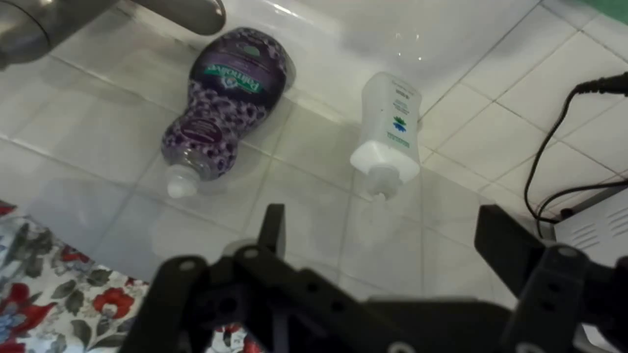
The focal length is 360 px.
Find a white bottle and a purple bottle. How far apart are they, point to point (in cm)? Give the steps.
White bottle: pixel (384, 157), depth ≈ 36.8 cm
Purple bottle: pixel (238, 75), depth ≈ 36.9 cm
Gap across the image ≈ 17.2 cm
Depth gap = 36.9 − 36.8 = 0.1 cm
Straight-line distance = √(gap across the image² + depth gap²) = √(17.2² + 0.1²) = 17.2 cm
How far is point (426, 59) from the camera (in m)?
0.425
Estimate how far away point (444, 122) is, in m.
0.490
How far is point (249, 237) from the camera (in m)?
0.371
